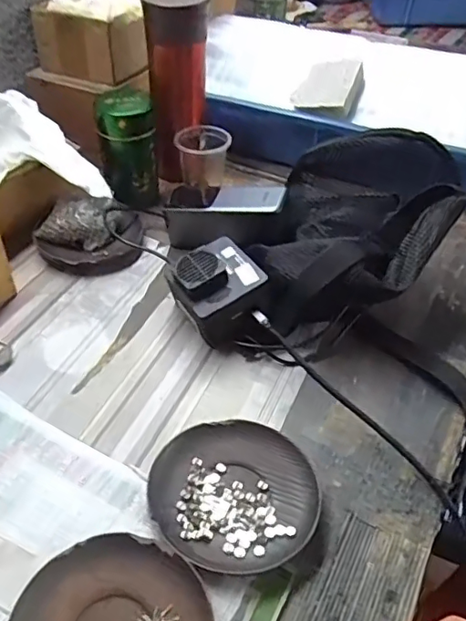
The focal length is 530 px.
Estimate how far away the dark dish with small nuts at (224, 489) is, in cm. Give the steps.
Endpoints: (147, 498), (321, 498)
Physical size: about 12.4 cm
Size in pixels = 321 - 147 = 174 px
Depth = focal length * physical size / size in pixels = 530 * 12.4 / 174 = 37.8 cm
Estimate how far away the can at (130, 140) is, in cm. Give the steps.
Endpoints: (121, 86), (133, 209)
Physical size: about 14.6 cm
Size in pixels = sqrt((133 - 121)^2 + (209 - 86)^2) = 124 px
Depth = focal length * physical size / size in pixels = 530 * 14.6 / 124 = 62.4 cm
